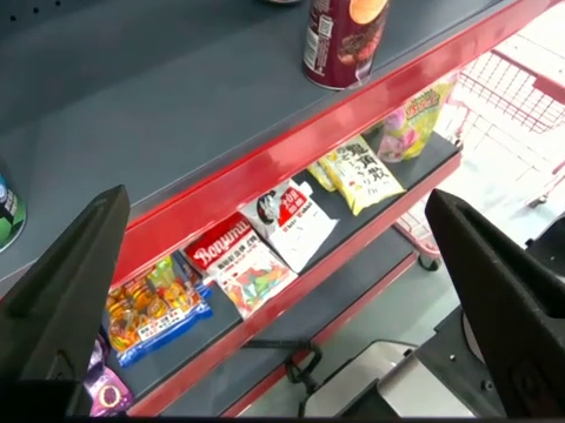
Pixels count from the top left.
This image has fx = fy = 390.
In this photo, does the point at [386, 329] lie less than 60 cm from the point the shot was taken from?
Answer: no
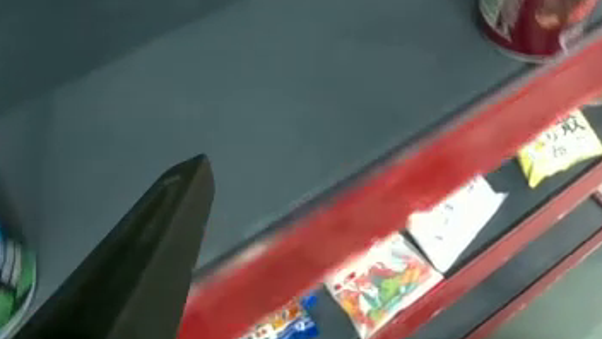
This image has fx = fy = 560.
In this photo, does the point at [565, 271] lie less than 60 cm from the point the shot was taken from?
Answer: no
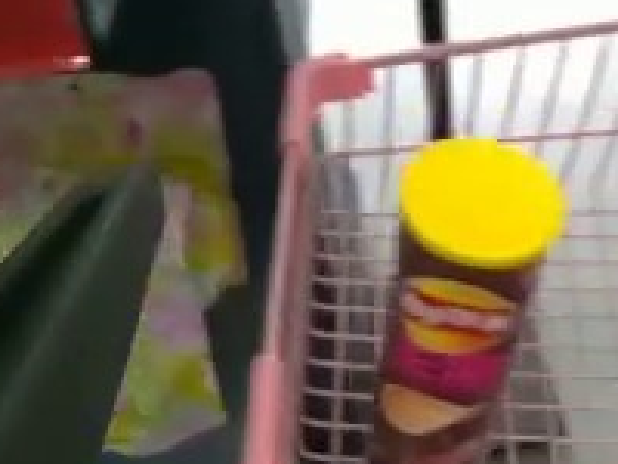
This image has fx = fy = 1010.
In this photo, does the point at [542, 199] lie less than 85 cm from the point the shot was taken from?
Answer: yes
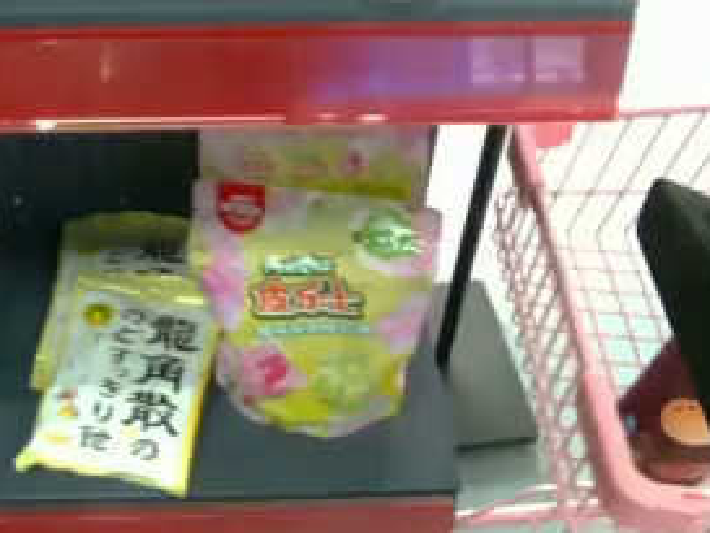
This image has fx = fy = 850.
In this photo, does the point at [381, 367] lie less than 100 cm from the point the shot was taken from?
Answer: yes
